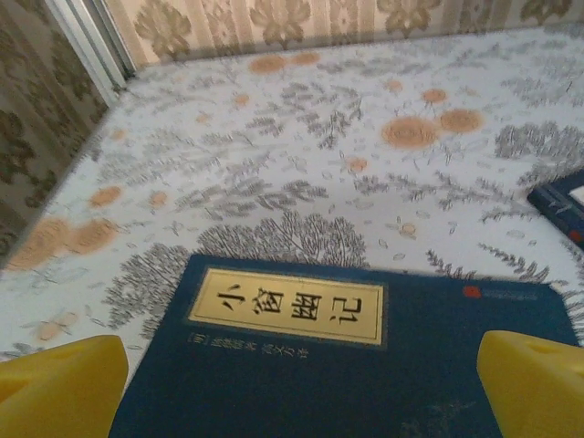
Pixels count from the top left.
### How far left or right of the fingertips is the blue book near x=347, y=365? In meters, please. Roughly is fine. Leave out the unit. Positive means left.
-0.02

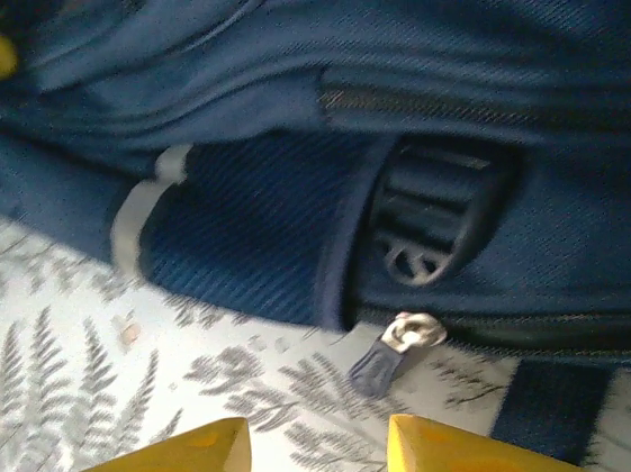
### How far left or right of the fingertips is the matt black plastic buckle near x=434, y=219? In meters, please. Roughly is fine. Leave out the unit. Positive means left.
-0.03

